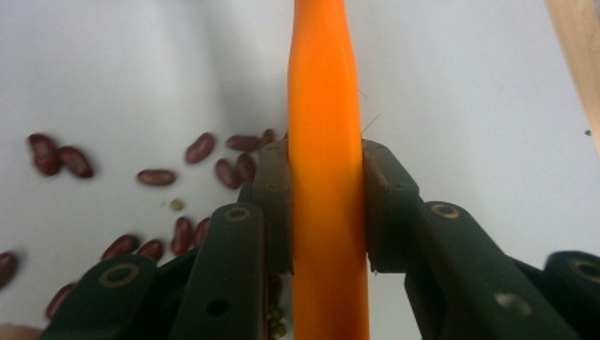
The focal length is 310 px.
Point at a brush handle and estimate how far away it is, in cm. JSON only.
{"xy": [326, 142], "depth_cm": 7.9}
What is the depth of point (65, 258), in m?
0.116
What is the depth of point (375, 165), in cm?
8.4
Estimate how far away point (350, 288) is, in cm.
8.2
